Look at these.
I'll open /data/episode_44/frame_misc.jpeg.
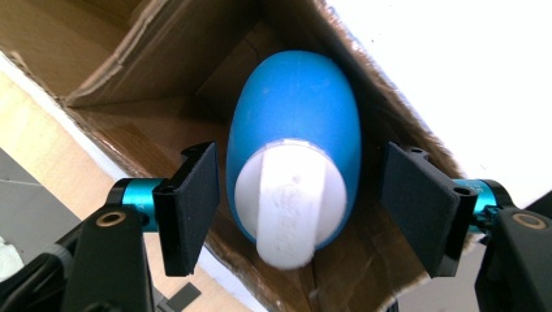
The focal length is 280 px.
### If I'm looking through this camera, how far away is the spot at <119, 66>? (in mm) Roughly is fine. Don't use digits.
One hundred six millimetres

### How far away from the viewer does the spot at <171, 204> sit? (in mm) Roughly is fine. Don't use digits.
Seventy-one millimetres

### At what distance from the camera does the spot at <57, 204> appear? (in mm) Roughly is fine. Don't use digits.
One thousand one hundred seventy-three millimetres

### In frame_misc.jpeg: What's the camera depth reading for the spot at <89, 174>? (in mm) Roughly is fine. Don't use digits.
Three hundred nineteen millimetres

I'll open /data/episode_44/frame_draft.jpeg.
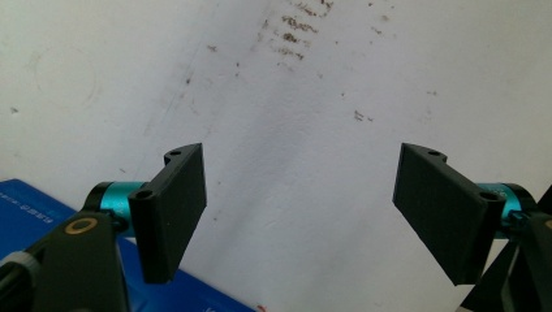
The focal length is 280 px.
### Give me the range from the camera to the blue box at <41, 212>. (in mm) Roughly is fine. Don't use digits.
Two hundred eighteen millimetres

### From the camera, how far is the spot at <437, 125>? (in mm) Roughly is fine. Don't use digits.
Two hundred twenty-one millimetres

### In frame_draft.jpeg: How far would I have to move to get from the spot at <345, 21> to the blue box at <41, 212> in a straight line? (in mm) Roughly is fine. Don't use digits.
Two hundred seventy-eight millimetres

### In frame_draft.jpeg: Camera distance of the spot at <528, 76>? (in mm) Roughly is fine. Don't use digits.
Two hundred thirteen millimetres

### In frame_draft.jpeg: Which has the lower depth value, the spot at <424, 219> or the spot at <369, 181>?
The spot at <424, 219>

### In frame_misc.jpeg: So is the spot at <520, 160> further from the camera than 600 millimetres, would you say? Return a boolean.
False

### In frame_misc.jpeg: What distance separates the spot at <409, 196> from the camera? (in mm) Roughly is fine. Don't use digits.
Eighty-six millimetres

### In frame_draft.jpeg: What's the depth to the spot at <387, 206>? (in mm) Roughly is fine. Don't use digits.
Two hundred thirty-one millimetres

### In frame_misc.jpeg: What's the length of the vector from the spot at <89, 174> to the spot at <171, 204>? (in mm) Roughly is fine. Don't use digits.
Three hundred ten millimetres

